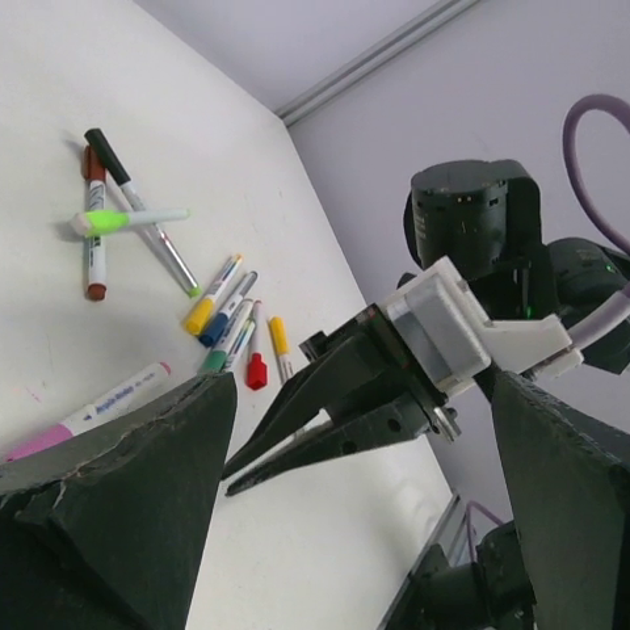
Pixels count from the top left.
Input: Is the pen at x=95, y=138 left or right of the robot hand?
Output: left
Input: What's the approach distance from the fingertips to the pen at x=95, y=138?
Output: approximately 24.8 centimetres
